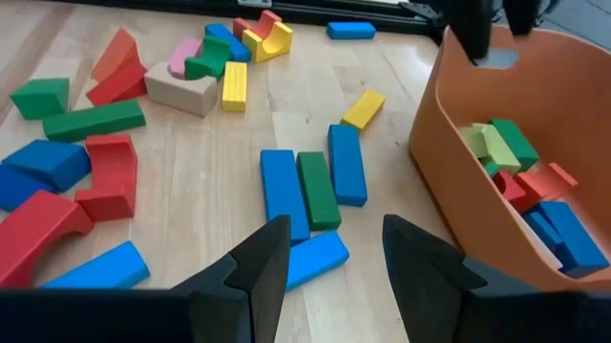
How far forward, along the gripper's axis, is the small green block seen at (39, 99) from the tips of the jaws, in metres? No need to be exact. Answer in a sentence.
Moving straight along its axis, the tool tip reaches the level of the small green block seen at (39, 99) after 0.17 m.
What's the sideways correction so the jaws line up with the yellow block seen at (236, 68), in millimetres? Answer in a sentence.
The TCP must translate sideways to align with the yellow block seen at (236, 68), by 90 mm to the left.
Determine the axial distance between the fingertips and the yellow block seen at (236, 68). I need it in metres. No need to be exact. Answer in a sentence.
Ignoring sideways offset, the yellow block seen at (236, 68) is ahead of the fingertips along the approach axis by 0.26 m.
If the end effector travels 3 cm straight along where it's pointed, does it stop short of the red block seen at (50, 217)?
yes
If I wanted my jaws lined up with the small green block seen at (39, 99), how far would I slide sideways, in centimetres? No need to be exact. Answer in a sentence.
I need to move sideways to line up with the small green block seen at (39, 99), and the move is 24 cm to the left.
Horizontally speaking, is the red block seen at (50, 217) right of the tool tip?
no
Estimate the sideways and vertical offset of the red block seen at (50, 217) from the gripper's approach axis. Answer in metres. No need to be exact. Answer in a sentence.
To center the red block seen at (50, 217) on the tool axis, the gripper moves 0.17 m to the left and 0.04 m down.
